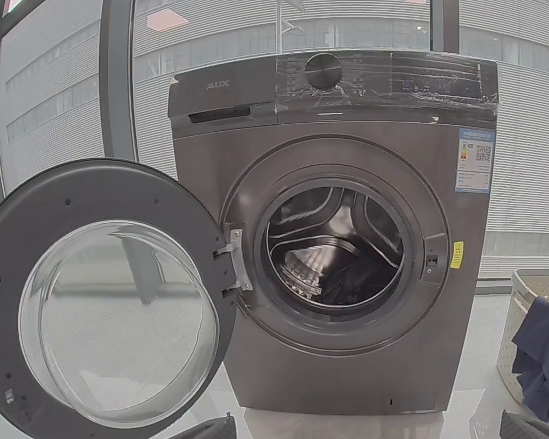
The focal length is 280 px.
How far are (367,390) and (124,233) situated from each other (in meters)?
0.605

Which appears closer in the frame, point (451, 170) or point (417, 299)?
point (451, 170)

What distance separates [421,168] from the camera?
43.0cm

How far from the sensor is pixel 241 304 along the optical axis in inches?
23.87

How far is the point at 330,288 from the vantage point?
70.1cm

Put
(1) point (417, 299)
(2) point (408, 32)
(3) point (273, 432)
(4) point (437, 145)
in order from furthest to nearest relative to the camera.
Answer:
(2) point (408, 32) > (3) point (273, 432) > (1) point (417, 299) > (4) point (437, 145)

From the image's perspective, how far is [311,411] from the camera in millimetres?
633

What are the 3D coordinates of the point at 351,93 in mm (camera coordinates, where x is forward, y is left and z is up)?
(430, -112, 205)

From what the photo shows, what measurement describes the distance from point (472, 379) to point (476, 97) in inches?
31.34

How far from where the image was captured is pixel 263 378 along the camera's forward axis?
2.104ft

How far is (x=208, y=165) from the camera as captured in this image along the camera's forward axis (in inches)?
21.44

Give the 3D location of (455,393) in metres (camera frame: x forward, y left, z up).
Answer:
(0.587, -0.502, -0.500)

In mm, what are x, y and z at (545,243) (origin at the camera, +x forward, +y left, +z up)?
(1006, -1375, -56)

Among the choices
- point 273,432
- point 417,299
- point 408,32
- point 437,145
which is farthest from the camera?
point 408,32

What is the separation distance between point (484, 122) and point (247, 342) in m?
0.661

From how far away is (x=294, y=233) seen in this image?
0.828 meters

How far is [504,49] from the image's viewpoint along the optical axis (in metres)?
0.891

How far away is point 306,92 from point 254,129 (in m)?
0.108

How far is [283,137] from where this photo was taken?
1.604ft

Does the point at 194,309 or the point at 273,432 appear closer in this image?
the point at 194,309

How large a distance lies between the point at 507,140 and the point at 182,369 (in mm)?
1461

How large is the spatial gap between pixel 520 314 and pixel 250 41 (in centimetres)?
147.3
